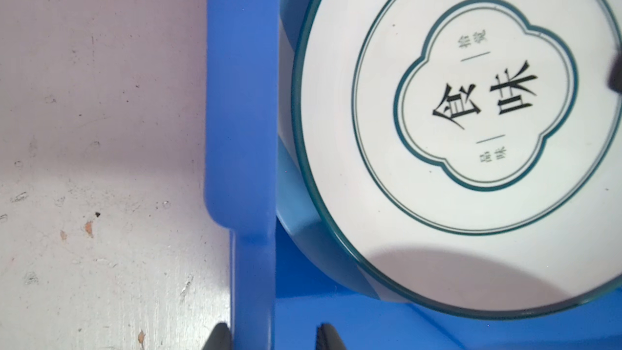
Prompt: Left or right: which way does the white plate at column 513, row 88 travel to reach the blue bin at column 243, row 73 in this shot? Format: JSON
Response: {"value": "left"}

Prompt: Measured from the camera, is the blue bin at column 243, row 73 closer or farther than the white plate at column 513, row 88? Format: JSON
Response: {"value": "closer"}

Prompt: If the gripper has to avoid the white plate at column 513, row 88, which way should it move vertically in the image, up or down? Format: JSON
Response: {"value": "down"}

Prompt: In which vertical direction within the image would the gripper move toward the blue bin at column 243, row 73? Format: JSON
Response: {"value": "up"}

